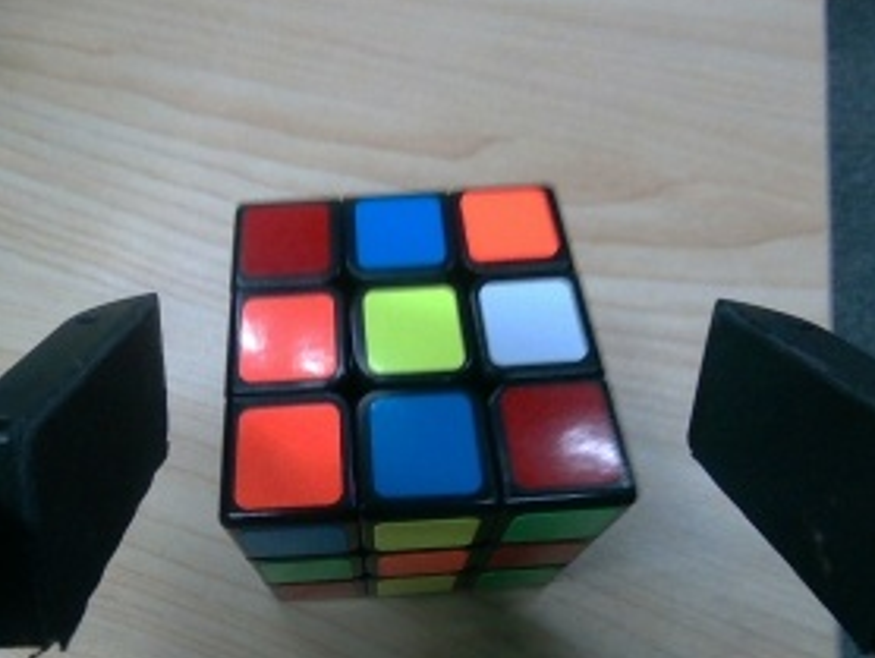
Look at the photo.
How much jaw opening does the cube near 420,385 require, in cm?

about 5.5 cm

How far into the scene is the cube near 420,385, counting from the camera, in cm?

about 9.1 cm

